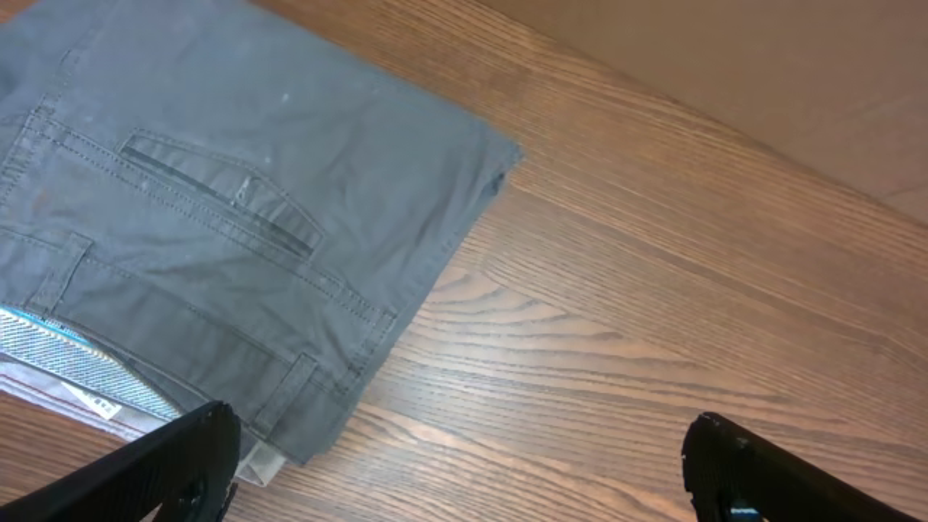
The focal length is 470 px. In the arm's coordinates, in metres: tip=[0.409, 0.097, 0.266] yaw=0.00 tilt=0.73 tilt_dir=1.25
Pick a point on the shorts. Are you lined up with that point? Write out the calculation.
Shorts: at (218, 203)
Spot straight below the gripper: (365, 385)
Error right in the image ≈ -0.101 m
Error up in the image ≈ 0.110 m
Image right, in the arm's axes = (cos(yaw), sin(yaw)) = (cos(0.00), sin(0.00)) = (1.000, 0.000)
Image up, in the arm's axes = (-sin(yaw), cos(yaw)) = (0.000, 1.000)
Move = error right × image right + error up × image up = -0.101 × (1.000, 0.000) + 0.110 × (0.000, 1.000) = (-0.101, 0.110) m
Goal = tip + move = (0.409, 0.097) + (-0.101, 0.110) = (0.308, 0.207) m
Length of the move = √((-0.101)² + 0.110²) = 0.149 m
Lined up (within 0.02 m)? 0.149 ≥ 0.02, so no
